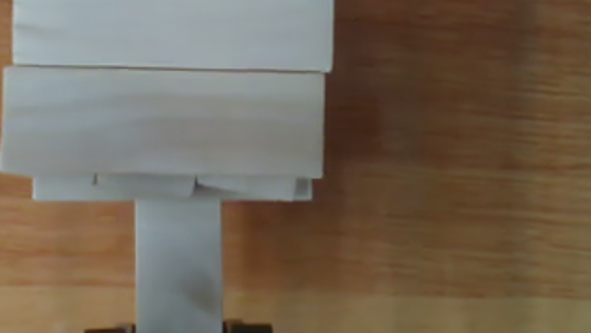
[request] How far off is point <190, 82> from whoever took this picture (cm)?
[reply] 19.4 cm
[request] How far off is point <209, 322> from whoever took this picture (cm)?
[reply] 18.4 cm
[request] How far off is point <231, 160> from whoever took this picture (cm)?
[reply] 19.8 cm
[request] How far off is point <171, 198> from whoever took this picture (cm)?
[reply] 19.5 cm
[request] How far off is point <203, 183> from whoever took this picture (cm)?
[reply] 19.9 cm
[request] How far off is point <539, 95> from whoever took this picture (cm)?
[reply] 31.0 cm
